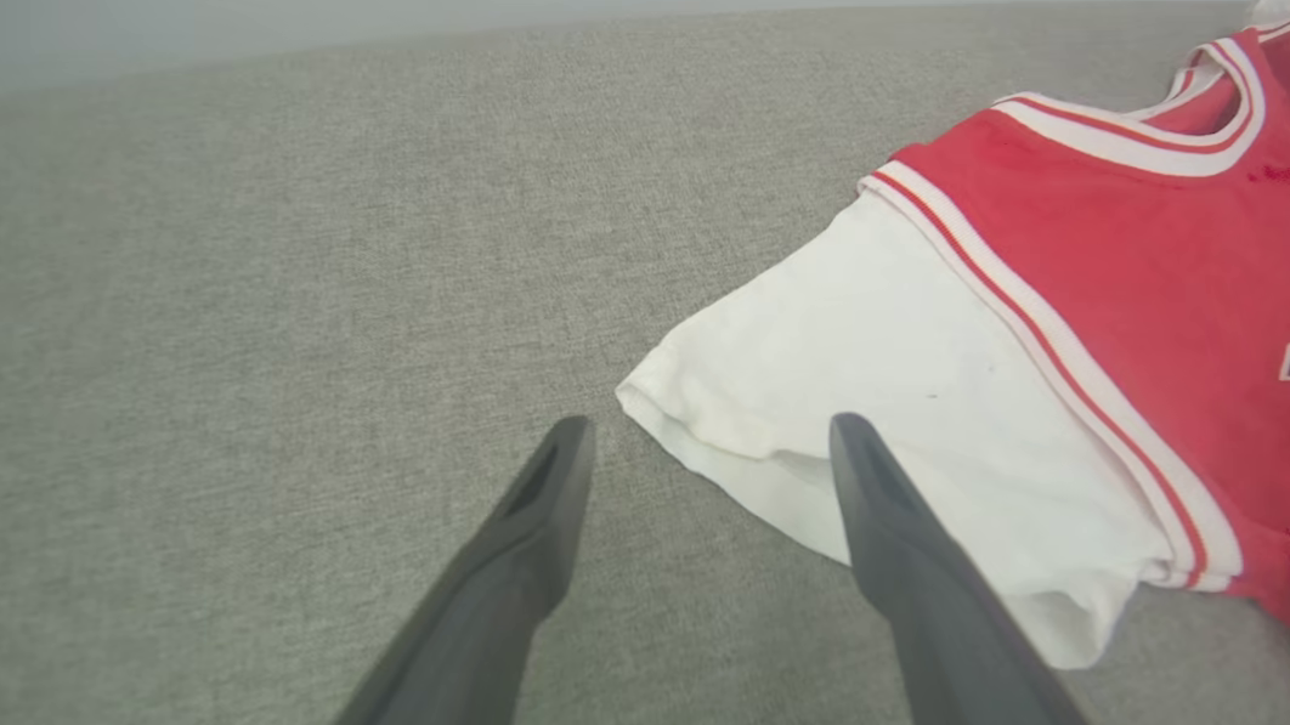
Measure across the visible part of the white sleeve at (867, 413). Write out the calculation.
True span ≈ 13.3 cm
Edge pixels: (739, 289), (1106, 643)
Span in the image = sqrt((1106 - 739)^2 + (643 - 289)^2) = 510 px
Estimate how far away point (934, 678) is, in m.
0.065
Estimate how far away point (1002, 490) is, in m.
0.154
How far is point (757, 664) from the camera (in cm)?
13.7
